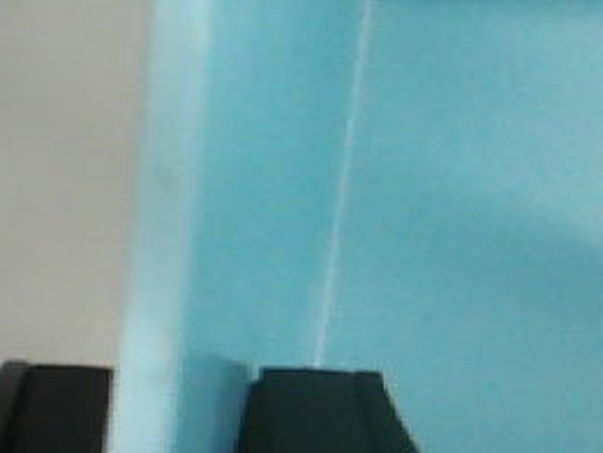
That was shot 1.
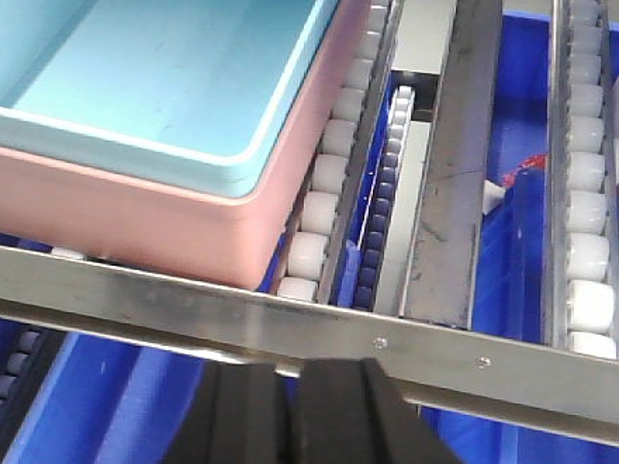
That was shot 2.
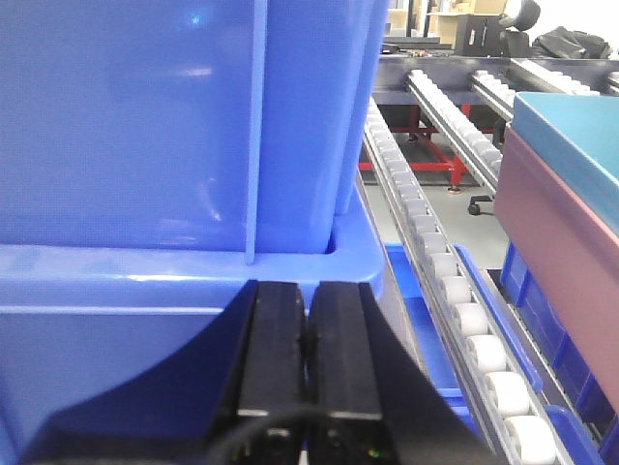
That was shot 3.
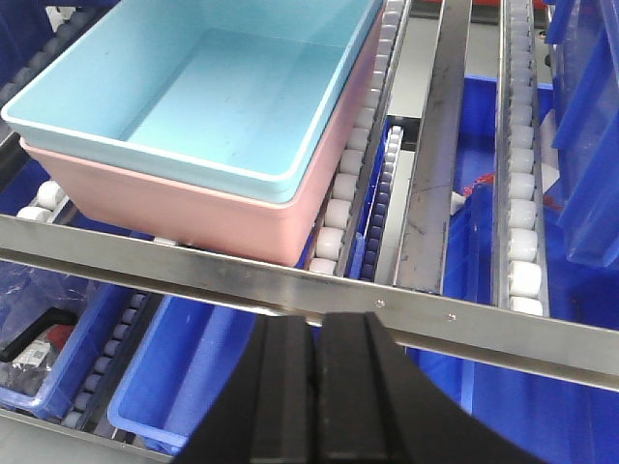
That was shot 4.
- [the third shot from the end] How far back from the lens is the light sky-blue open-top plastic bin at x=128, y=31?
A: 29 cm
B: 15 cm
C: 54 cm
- C
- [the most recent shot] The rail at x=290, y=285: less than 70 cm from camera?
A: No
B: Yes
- B
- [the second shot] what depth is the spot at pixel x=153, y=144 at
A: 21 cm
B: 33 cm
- B
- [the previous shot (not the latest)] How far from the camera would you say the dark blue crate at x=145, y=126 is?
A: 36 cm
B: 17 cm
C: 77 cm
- B
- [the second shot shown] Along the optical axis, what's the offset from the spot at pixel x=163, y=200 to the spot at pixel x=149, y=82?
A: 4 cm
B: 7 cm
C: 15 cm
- C
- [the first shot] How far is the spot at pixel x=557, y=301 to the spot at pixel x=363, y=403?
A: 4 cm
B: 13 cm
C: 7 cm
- C
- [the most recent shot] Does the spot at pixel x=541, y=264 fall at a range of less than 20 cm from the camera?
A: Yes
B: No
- B
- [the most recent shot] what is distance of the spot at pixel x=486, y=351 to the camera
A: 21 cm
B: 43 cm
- B
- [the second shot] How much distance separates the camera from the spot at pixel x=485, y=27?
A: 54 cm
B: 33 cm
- A
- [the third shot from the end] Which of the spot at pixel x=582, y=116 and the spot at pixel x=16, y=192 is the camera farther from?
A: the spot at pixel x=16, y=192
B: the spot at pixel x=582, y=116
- B
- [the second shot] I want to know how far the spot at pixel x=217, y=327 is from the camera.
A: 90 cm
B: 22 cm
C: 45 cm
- C
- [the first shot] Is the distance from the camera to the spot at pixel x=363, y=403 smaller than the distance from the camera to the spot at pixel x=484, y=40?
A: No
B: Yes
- B
